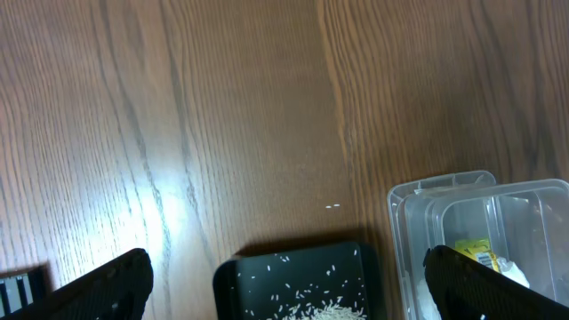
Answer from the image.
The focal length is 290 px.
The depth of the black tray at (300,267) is 36 cm.
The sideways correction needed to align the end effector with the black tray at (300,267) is 2 cm to the right.
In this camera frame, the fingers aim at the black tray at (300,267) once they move down.
